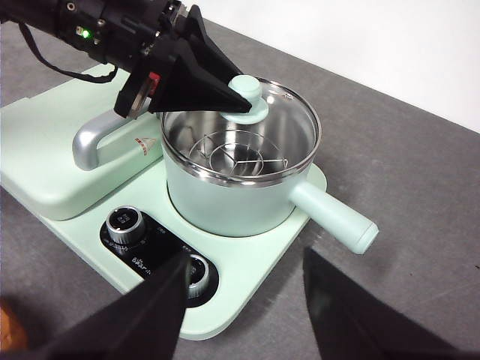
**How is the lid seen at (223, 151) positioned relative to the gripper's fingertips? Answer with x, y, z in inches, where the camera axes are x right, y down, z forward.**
(-1.0, -2.3, 9.8)

